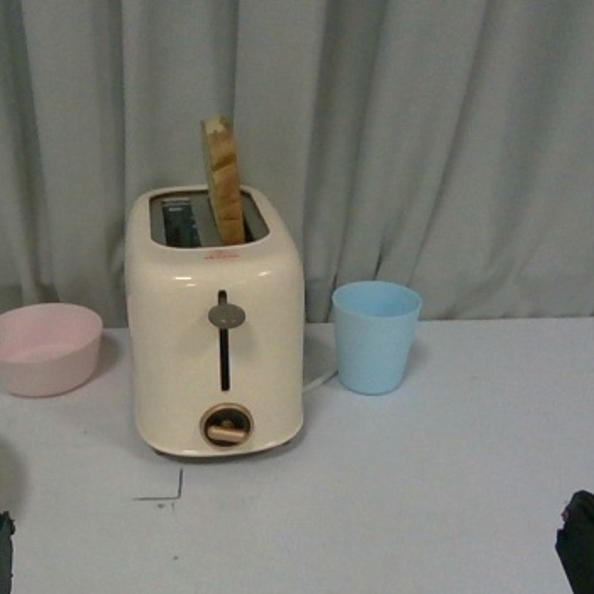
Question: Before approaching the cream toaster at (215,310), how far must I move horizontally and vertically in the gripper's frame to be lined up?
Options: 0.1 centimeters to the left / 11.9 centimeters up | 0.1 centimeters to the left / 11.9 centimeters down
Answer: 0.1 centimeters to the left / 11.9 centimeters down

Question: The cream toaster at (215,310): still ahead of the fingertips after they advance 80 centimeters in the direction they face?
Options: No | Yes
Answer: No

